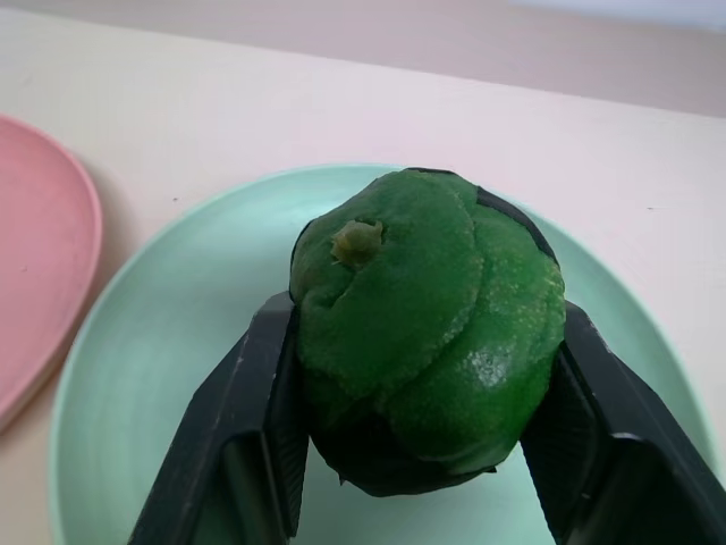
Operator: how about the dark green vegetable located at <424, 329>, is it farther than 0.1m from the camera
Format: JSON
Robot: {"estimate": false}
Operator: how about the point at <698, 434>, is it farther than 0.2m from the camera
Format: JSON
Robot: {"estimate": false}
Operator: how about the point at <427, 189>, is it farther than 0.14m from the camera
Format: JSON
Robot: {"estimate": false}
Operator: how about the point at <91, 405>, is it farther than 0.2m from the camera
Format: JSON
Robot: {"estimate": false}
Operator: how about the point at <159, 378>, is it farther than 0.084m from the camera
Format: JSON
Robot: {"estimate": true}
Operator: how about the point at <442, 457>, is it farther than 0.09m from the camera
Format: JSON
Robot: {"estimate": false}
